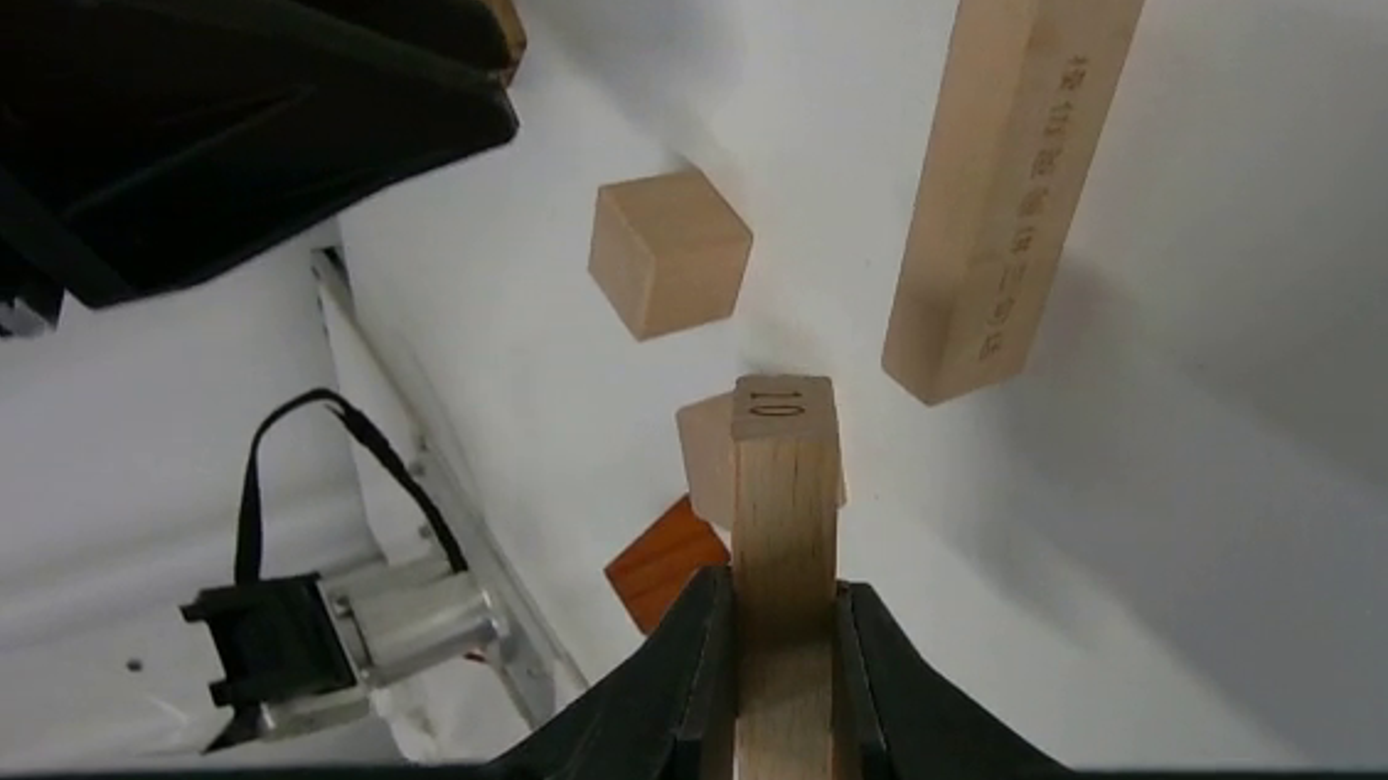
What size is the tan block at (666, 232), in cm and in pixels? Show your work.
Actual span ≈ 3.9 cm
Opposite edges: (656, 178), (684, 328)
Apparent span = √((684 - 656)² + (328 - 178)²) = 153 px
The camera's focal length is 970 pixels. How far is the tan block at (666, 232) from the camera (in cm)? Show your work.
Depth = focal length · actual span / apparent span = 970 · 3.9 / 153 = 24.7 cm
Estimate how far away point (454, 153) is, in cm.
19.5
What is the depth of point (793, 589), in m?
0.132
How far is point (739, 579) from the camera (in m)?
0.132
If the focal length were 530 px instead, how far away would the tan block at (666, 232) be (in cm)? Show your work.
Depth = focal length · actual span / apparent span = 530 · 3.9 / 153 = 13.5 cm
